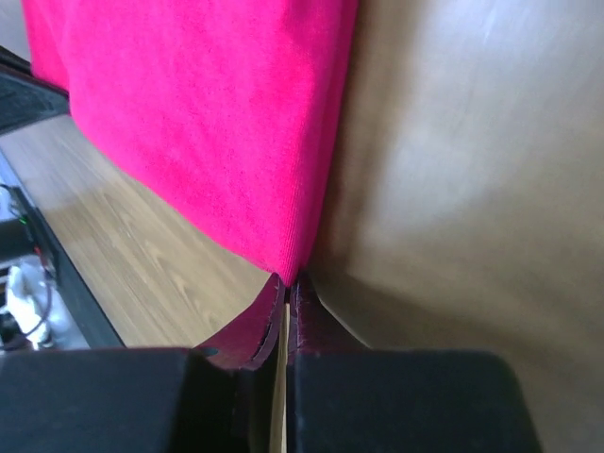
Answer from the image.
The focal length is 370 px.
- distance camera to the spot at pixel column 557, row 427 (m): 0.097
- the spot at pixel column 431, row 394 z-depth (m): 0.031
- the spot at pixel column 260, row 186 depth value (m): 0.136
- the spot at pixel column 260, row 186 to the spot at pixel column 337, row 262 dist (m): 0.040
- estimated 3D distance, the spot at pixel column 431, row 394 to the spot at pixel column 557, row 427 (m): 0.094
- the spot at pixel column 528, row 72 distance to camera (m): 0.079
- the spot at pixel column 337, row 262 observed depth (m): 0.136
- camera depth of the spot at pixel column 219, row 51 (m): 0.131
